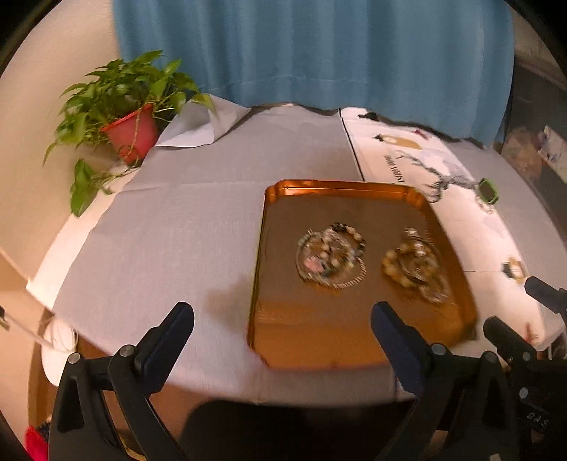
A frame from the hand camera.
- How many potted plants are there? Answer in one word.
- One
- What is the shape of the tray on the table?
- Rectangular with rounded corners
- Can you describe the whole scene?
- A shiny tray holding two piles of bracelets sits on a table with a grey covering and a patterned white strip. A leafy green plant in a pot stands at the back left, and a blue curtain hangs behind the table. Black gripper parts reach in from the bottom of the view.
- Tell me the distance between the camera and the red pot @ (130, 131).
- 375mm.
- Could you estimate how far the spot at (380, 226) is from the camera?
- 278mm.
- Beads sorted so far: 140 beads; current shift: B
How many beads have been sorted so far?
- So far, 140 beads have been sorted.
